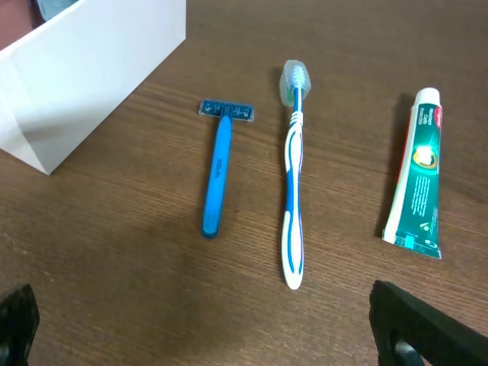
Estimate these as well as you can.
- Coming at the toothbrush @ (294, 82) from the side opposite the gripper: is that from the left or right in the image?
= right
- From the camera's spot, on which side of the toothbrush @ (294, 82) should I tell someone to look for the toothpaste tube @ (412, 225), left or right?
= right
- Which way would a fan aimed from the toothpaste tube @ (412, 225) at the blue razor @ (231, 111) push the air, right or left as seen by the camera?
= left
